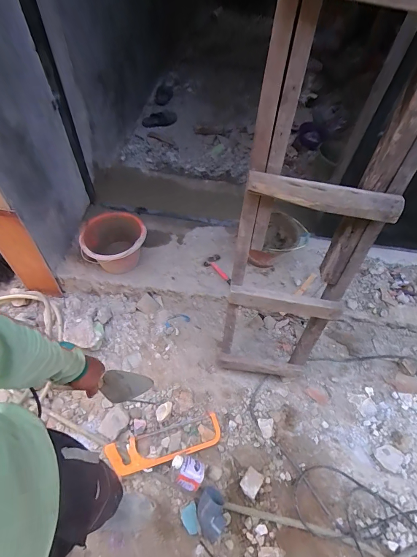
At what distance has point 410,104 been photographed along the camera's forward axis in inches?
25.00

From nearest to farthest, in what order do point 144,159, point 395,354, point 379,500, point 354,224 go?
point 354,224 → point 379,500 → point 395,354 → point 144,159

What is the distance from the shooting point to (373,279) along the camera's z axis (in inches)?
62.59

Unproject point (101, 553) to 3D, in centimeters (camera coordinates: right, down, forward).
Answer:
(-35.5, 91.5, 106.1)

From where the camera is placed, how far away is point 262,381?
1370mm

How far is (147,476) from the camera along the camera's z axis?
3.934ft

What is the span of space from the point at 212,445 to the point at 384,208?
108.6 cm

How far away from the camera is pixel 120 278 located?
148.4 centimetres

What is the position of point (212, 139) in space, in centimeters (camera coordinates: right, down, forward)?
(3.3, -105.7, 226.4)

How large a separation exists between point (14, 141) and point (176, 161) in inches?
48.27

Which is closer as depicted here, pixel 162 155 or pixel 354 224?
pixel 354 224

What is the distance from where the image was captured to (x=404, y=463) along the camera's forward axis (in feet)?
4.081

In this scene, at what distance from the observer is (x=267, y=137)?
0.716 metres

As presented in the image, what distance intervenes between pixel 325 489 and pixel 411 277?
114.0 centimetres

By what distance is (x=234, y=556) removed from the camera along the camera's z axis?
109.5 cm

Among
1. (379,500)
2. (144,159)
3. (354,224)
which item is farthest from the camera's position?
(144,159)

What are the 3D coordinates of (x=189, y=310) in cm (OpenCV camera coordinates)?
(-8.9, 14.8, 145.5)

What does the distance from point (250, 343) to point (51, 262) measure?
3.386ft

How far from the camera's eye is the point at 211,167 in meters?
2.107

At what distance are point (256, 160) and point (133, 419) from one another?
43.96 inches

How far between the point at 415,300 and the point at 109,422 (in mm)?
1595

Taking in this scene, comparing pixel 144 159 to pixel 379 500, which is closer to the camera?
pixel 379 500

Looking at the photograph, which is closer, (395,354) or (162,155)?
(395,354)
